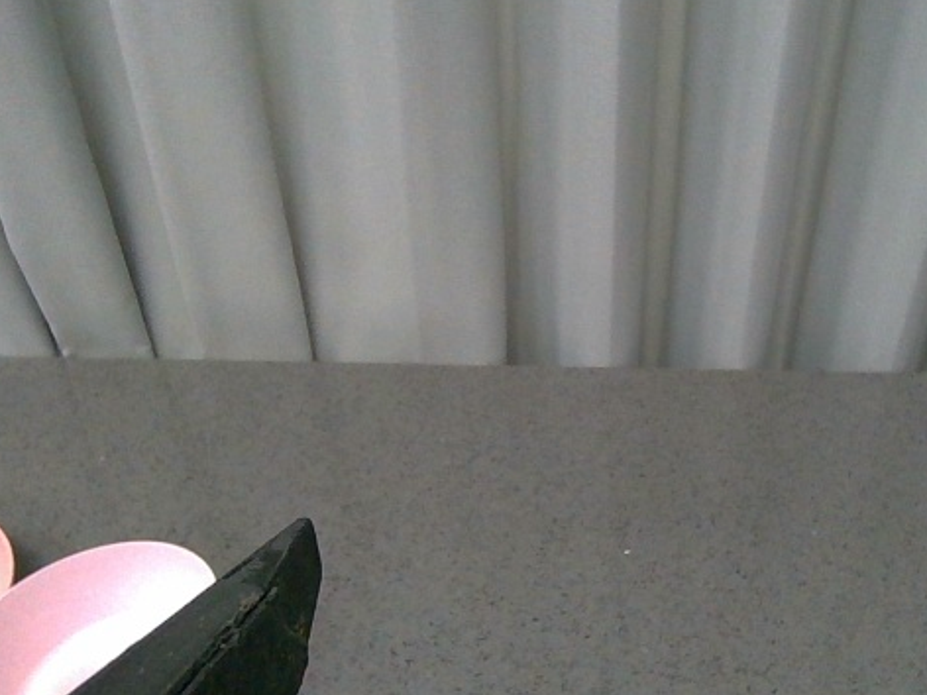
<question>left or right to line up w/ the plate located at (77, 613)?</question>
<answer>Left.</answer>
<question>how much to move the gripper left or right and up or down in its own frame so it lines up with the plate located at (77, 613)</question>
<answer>Left: 275 millimetres, down: 264 millimetres.</answer>
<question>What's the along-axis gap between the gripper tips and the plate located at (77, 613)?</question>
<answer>Around 223 millimetres.</answer>
